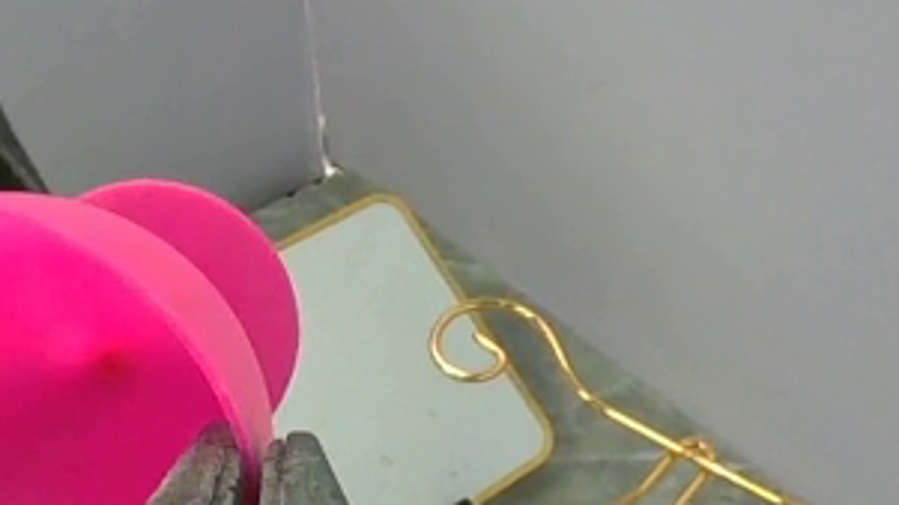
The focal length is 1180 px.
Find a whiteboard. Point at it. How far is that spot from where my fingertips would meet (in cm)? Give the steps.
Where the fingertips would meet: at (284, 441), depth ≈ 14.9 cm
Whiteboard: at (416, 437), depth ≈ 75.1 cm
Ahead = object depth − fingertip depth = 75.1 − 14.9 = 60.2 cm
Right of the fingertips ≈ 7.2 cm
Down from the fingertips ≈ 6.6 cm
Distance = √(ahead² + right² + down²) = √(60.2² + 7.2² + 6.6²) = 61.0 cm
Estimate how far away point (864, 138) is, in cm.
59.4
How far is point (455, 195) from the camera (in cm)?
94.2
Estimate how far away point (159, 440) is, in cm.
18.7
